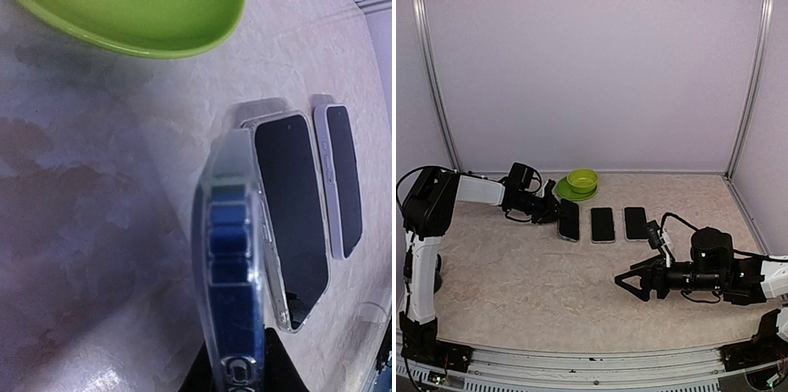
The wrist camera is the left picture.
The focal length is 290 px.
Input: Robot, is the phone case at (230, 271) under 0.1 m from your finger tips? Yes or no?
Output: Yes
